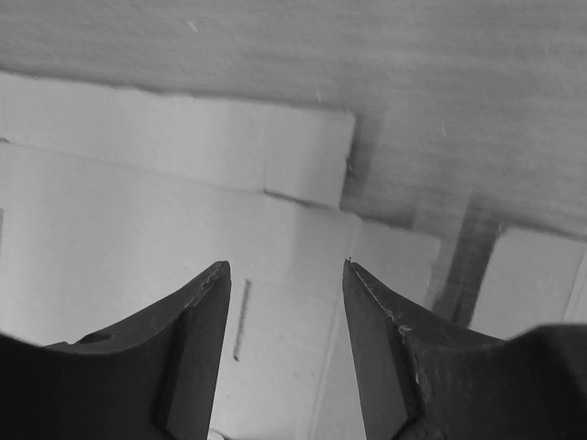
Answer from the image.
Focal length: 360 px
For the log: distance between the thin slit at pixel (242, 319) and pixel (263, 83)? 161 millimetres.
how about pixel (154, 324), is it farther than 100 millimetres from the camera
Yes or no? No.
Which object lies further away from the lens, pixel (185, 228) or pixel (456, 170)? Pixel (185, 228).
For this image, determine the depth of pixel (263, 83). 238 millimetres.
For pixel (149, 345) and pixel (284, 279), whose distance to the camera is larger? Pixel (284, 279).
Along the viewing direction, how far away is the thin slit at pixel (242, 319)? 252 millimetres.
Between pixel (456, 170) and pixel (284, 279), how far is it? 124 millimetres.
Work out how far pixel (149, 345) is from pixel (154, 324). 16 millimetres.
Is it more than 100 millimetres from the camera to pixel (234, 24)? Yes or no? Yes.
